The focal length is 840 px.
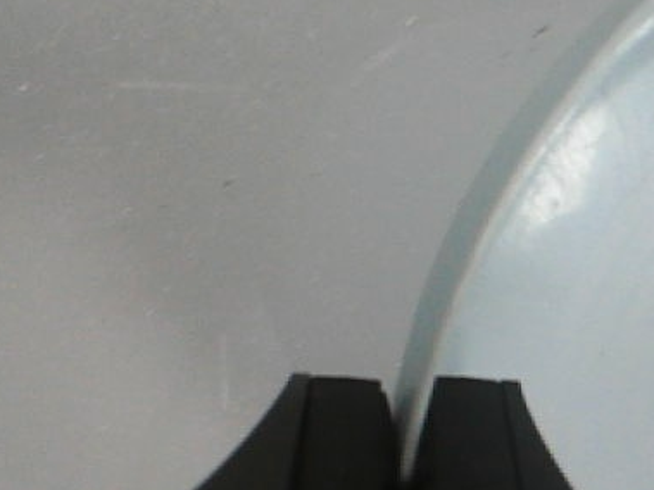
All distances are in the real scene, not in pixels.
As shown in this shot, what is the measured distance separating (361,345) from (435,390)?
108 millimetres

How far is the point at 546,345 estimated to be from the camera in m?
0.14

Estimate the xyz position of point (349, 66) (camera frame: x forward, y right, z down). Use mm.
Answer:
(208, 6, -44)

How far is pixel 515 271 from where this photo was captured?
0.434 ft

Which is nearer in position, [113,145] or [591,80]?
[591,80]

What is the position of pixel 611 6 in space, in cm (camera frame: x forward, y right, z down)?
(21.4, 7.3, -6.2)

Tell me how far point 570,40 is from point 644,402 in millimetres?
106

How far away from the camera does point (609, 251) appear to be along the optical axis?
0.14 meters

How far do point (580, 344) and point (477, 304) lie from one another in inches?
0.87

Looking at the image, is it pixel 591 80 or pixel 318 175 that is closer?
pixel 591 80

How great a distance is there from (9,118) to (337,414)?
0.13 m

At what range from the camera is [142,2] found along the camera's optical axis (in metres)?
0.20

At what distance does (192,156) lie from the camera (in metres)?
0.21

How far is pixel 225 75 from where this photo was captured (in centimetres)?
20.5

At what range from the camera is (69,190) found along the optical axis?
0.20 m

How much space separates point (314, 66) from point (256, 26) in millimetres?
16

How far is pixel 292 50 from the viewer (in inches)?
8.10

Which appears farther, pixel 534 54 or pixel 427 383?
pixel 534 54

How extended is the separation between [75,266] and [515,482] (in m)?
0.14

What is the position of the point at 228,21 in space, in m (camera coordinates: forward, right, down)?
(0.203, -0.023, -0.053)

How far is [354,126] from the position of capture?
211 mm
